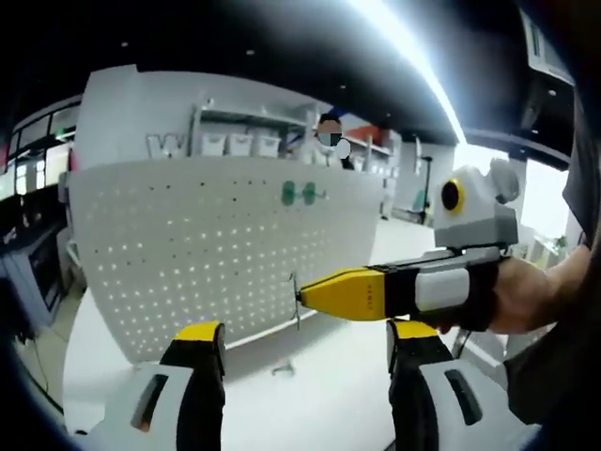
Q: the camera and pixel <141, 315> more than 0.3 feet apart? (Y/N)
A: Y
Q: Which is the more faraway one, the white perforated mounting plate @ <207, 249> or pixel <280, 204>?
A: pixel <280, 204>
